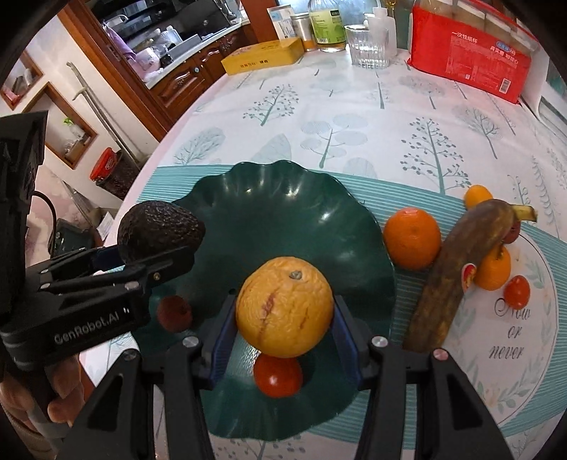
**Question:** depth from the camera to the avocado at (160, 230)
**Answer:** 12.9 cm

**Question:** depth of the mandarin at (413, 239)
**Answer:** 12.6 cm

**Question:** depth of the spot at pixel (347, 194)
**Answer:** 16.0 cm

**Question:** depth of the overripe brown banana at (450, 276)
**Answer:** 10.7 cm

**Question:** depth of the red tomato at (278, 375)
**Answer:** 11.8 cm

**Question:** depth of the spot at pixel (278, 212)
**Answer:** 19.0 cm

